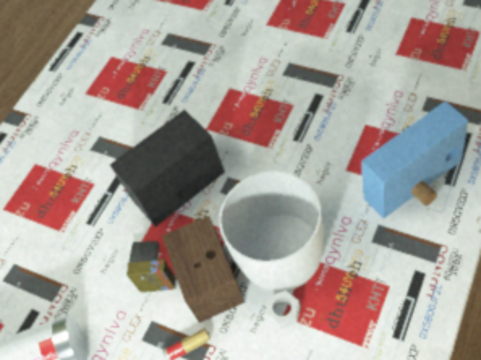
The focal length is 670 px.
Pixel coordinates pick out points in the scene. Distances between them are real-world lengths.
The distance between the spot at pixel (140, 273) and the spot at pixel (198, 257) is 2.7 inches.
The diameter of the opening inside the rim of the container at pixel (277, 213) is 4.0 inches.
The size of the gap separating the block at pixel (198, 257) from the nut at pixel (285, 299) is 1.1 inches.
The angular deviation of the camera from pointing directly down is 33°.
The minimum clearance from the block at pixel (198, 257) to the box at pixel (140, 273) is 0.3 inches.
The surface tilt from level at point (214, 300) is 90°.
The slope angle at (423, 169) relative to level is 90°.
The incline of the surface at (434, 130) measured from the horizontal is 1°.
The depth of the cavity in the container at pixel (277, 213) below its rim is 3.4 inches.
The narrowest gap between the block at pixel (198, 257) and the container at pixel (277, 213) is 0.2 inches.
